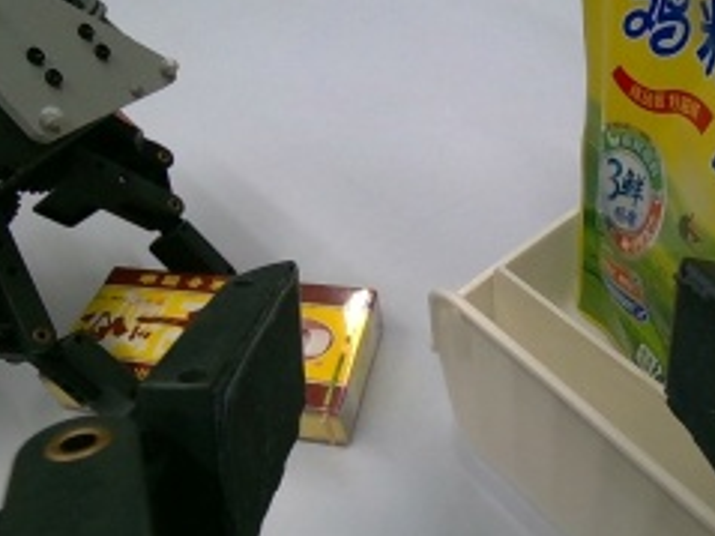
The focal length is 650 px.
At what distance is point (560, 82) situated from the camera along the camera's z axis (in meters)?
0.401

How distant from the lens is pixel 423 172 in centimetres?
35.4

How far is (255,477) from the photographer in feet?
0.260

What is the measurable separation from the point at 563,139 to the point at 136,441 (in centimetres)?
33.6

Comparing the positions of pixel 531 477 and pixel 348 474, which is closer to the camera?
pixel 531 477

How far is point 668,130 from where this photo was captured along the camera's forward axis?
6.61 inches

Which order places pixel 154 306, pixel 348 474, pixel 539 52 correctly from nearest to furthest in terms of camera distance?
pixel 348 474 → pixel 154 306 → pixel 539 52

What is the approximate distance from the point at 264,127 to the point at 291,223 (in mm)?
94

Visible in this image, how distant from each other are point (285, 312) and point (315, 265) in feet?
0.737

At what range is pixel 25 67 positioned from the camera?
0.200m

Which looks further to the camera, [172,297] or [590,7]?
[172,297]

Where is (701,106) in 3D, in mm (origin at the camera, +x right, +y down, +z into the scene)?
(87, -41, 154)

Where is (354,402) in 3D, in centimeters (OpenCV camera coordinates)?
(0.0, 5.1, 25.0)

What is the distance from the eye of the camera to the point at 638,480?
0.134 metres

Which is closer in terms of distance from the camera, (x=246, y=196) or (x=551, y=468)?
(x=551, y=468)

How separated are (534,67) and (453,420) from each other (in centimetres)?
26.9

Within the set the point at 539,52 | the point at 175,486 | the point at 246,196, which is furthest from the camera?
the point at 539,52

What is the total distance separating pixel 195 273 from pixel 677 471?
203 mm

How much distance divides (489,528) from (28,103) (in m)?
0.195

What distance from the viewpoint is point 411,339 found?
275mm

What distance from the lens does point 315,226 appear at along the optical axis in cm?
33.5

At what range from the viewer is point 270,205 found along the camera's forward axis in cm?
35.2

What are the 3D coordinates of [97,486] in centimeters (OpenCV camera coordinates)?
(-2.4, 2.0, 6.2)
